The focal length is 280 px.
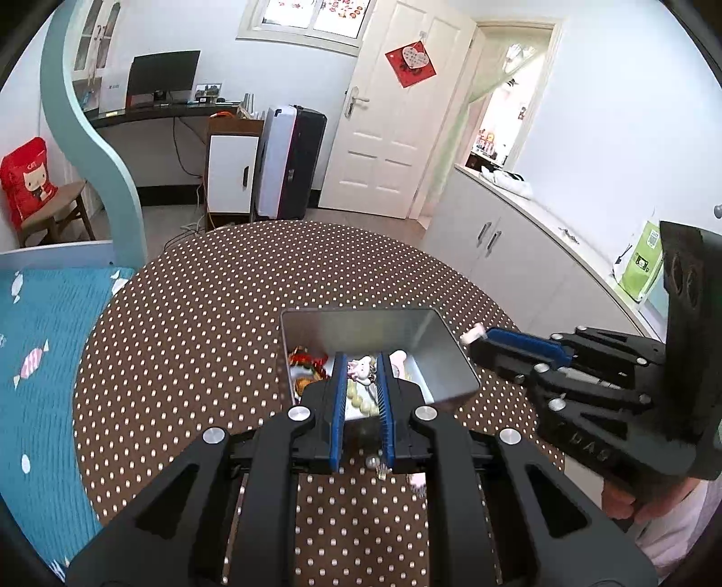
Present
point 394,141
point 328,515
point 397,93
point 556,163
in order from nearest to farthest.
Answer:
point 328,515, point 556,163, point 397,93, point 394,141

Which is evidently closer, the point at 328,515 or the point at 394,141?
the point at 328,515

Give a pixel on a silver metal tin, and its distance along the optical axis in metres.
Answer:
[445, 356], 0.241 metres

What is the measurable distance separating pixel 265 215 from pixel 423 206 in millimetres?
1478

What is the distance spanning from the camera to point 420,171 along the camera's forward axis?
221.2 centimetres

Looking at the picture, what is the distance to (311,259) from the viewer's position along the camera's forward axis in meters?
0.38

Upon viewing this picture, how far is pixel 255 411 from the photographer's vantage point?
20.1 centimetres

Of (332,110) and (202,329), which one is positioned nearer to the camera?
(202,329)

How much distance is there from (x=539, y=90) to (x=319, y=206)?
73.66 inches

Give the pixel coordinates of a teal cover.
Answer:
[40, 342]

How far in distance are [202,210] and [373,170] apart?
1372mm

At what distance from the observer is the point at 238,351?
24.0cm

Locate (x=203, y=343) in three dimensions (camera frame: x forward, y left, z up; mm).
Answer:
(232, 152, -51)

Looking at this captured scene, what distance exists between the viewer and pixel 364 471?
18.6 cm

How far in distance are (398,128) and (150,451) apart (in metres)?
2.28

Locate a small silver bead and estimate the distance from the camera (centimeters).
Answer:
(372,461), 18.9 centimeters

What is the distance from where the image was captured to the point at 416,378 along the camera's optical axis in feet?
0.89

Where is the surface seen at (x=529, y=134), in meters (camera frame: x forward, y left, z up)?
(1.222, -0.994, 0.923)

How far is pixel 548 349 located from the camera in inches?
4.85

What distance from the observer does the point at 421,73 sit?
1588 mm

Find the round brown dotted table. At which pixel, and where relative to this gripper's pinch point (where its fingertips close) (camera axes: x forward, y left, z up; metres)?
(216,316), offset (0.131, 0.151, 0.008)
